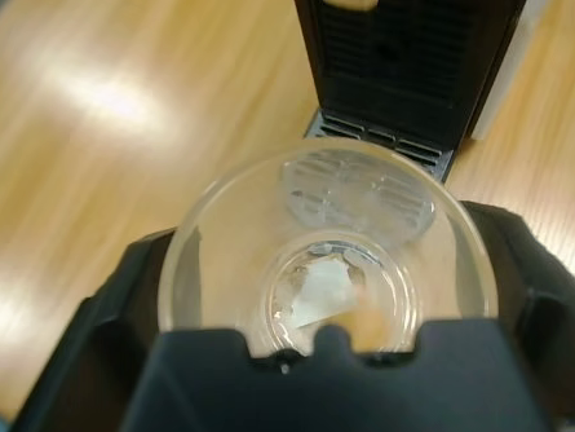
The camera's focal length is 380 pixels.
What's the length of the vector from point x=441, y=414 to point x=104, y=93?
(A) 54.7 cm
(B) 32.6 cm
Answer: B
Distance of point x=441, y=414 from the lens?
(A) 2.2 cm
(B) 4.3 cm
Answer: B
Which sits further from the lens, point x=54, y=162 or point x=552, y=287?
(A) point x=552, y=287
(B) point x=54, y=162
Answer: B
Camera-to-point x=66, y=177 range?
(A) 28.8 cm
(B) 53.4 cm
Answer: A
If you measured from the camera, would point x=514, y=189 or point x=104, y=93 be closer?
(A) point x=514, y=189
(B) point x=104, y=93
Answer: A
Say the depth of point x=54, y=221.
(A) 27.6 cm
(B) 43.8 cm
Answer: A
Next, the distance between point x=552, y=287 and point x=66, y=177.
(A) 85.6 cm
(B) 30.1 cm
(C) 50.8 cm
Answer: B
